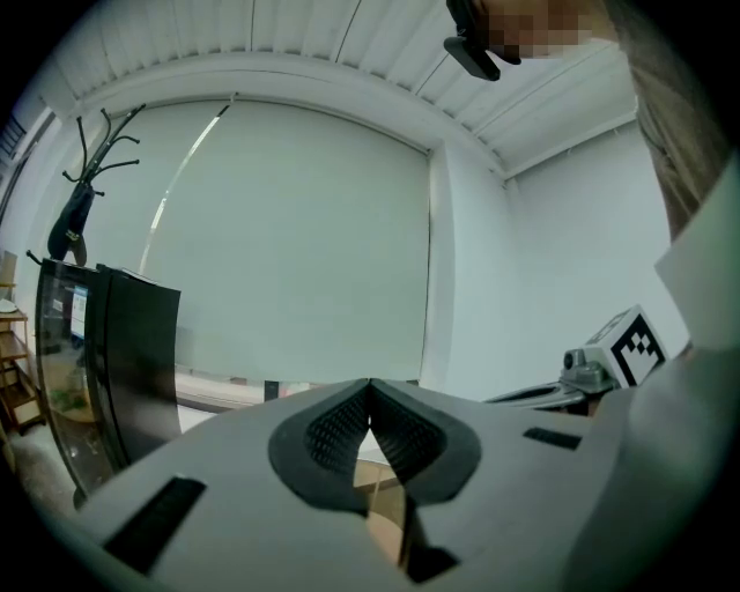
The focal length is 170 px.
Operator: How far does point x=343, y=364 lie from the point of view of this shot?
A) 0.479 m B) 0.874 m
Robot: B
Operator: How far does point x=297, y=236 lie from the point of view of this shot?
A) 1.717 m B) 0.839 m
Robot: B
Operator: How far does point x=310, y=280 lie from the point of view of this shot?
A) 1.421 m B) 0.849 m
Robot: B
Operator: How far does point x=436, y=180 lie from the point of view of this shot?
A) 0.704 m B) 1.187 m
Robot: B
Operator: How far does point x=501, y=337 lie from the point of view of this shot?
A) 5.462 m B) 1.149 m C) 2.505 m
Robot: B
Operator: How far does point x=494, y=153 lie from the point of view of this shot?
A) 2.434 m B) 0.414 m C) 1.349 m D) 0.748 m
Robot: C
